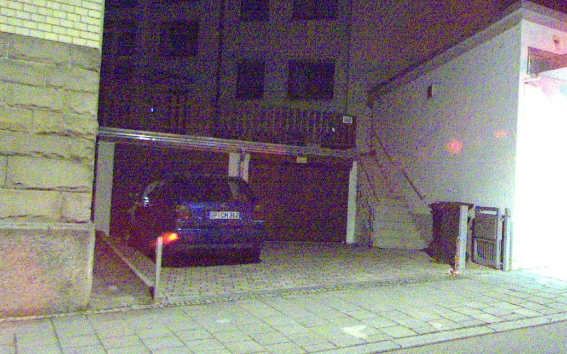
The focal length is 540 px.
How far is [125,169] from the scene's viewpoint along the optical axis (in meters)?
12.4

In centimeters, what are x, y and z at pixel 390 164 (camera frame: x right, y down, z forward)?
(294, -32, 1451)

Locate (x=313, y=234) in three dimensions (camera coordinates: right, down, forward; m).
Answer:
(0.77, 1.39, 13.47)

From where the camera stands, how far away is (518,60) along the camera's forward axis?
8667 millimetres

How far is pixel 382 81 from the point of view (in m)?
15.0

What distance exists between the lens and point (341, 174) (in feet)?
44.9

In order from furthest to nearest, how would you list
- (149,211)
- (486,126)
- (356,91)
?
(356,91)
(486,126)
(149,211)

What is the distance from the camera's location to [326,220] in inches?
536

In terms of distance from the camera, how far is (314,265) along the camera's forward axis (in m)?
8.43

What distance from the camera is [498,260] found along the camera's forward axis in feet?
28.0

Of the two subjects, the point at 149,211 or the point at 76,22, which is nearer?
the point at 76,22

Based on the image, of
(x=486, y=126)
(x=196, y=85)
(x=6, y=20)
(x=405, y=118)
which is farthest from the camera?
(x=196, y=85)

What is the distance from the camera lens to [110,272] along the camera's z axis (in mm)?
7637

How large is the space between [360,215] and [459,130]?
3411 millimetres

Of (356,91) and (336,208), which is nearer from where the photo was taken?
(336,208)

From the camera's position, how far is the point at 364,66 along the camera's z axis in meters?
17.4

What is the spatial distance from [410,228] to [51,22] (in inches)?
351

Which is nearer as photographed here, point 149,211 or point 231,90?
point 149,211

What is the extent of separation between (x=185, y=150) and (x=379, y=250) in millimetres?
5157

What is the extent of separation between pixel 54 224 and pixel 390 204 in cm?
902

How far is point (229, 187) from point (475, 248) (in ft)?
15.1

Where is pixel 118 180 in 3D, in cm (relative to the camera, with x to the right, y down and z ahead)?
(-360, 7, 1234)

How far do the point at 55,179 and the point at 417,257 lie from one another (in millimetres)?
6039
